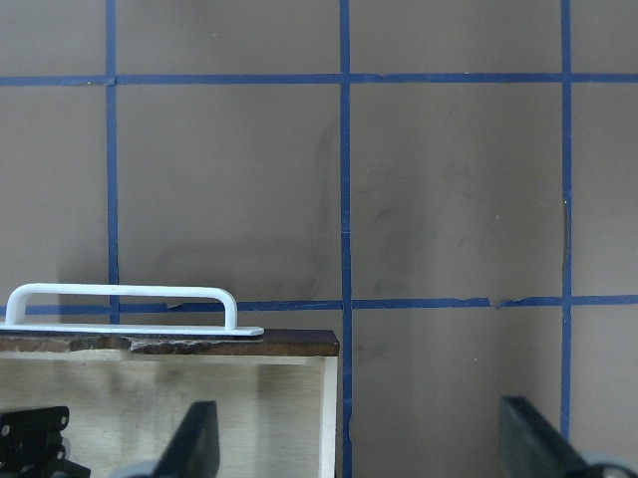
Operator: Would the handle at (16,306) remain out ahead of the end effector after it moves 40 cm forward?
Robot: no
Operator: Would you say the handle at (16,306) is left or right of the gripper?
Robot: left
